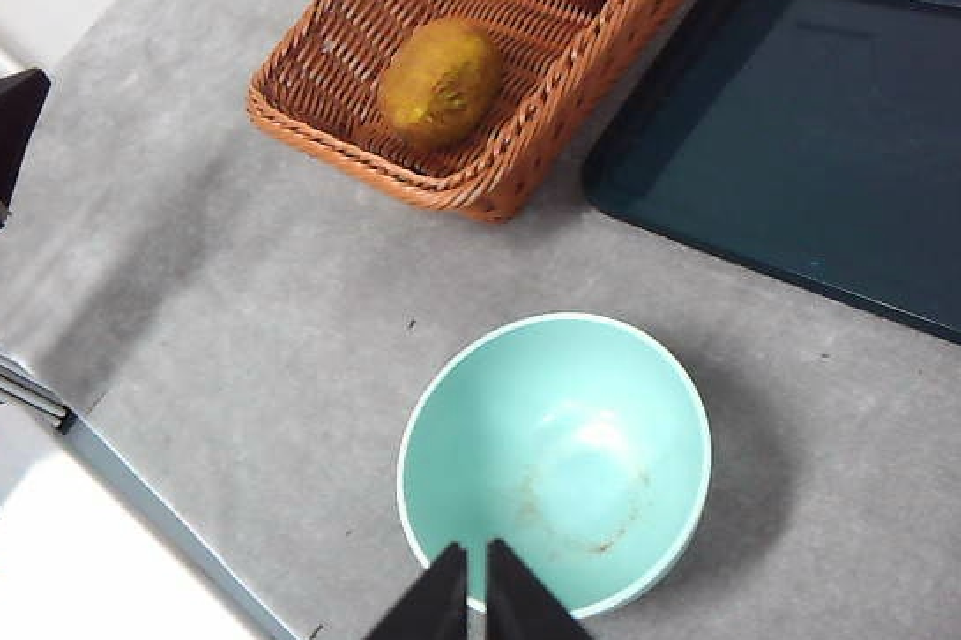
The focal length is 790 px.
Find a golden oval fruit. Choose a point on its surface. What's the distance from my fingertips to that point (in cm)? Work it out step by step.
Where the fingertips would meet: at (479, 567), depth: about 12.3 cm
Golden oval fruit: at (439, 81), depth: about 41.2 cm
Forward = object depth - fingertip depth = 41.2 - 12.3 = 28.9 cm
Right of the fingertips: about -1.8 cm
Down from the fingertips: about -18.2 cm
Distance = sqrt(forward^2 + right^2 + down^2) = sqrt(28.9^2 + (-1.8)^2 + (-18.2)^2) = 34.2 cm
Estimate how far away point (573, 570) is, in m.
0.320
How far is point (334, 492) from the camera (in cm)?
38.7
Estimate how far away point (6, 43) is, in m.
1.251
